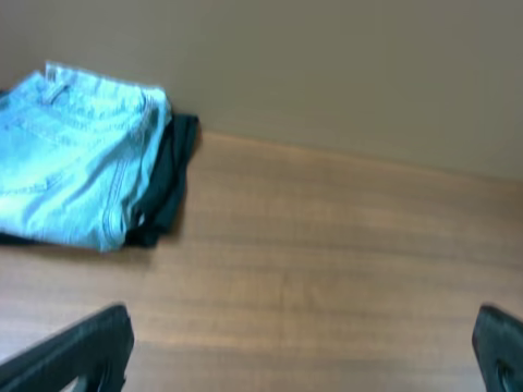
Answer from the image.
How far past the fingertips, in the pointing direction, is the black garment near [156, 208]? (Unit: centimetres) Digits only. 32
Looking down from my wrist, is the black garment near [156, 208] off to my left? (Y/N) Y.
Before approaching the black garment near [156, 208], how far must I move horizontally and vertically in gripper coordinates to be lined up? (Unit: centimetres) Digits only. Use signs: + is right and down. -19, 13
